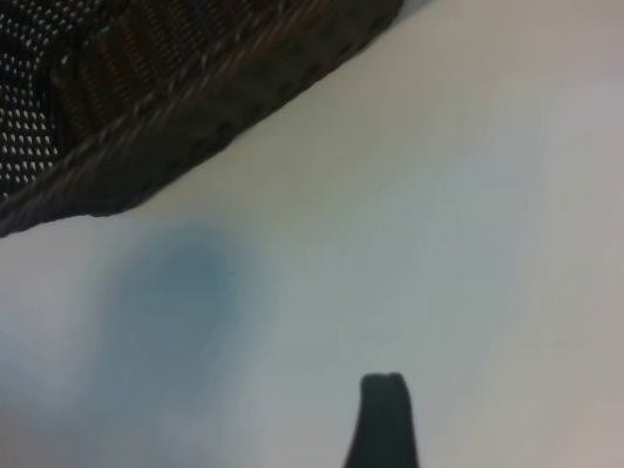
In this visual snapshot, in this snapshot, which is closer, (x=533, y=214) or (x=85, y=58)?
(x=533, y=214)

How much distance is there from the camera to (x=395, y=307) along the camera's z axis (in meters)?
0.34

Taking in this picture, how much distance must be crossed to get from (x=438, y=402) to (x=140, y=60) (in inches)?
12.51

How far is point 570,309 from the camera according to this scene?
0.989ft

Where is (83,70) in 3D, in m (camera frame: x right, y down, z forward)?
(-0.178, -0.127, 0.464)

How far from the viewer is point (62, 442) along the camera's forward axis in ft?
1.31

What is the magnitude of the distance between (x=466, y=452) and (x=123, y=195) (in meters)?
0.25

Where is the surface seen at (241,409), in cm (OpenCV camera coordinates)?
(-4.2, 10.3, 35.6)

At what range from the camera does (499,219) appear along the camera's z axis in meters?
0.33

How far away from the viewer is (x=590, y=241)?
0.31 metres

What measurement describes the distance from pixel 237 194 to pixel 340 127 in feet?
0.27

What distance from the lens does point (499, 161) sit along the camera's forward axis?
0.34 m

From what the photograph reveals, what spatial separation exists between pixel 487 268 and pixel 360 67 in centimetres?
15.3

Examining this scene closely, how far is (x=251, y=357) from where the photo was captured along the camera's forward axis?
0.36 meters

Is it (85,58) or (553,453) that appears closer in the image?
(553,453)

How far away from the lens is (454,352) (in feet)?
1.04

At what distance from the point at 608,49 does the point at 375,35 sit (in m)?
0.13

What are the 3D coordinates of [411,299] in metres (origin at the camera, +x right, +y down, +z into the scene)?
(0.055, 0.036, 0.335)

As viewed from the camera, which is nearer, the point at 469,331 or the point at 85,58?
the point at 469,331

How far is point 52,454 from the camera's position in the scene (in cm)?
40.1

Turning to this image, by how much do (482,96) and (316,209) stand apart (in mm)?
118
